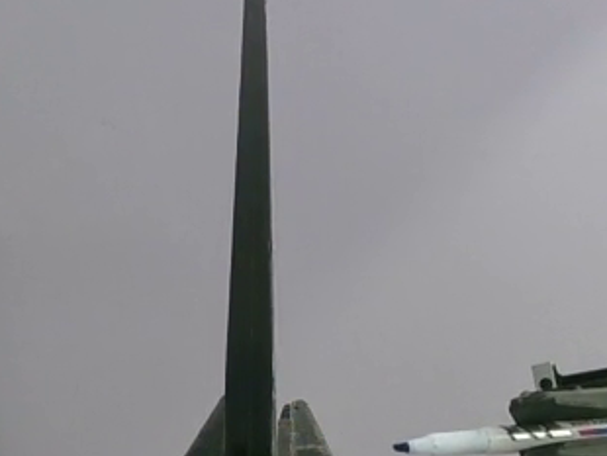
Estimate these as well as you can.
How far does the camera sit from the spot at pixel x=145, y=257? Answer in mm. Digits only.

716

Tell me if the spot at pixel x=512, y=98 is nearer to the camera than 330 millimetres.

nope

In the actual world, the spot at pixel x=512, y=98 is how far from the spot at pixel x=580, y=32? Answer in mm. Digits only.

92

So is the spot at pixel x=572, y=4 further from the camera than 300 millimetres, would you say?

yep

What's the distance from my viewpoint to the spot at pixel x=365, y=34? Answer in mm. Digits only.

741

For this image, determine the depth of the spot at pixel x=580, y=32. Answer in mm. Digits only.

749

How far away from the viewer does the spot at pixel x=537, y=145 sit? Answer in mm. Digits only.

738

What is the true 3D distance from the spot at pixel x=145, y=257 to the spot at pixel x=572, y=4? Answer in mm. Digits only.

468

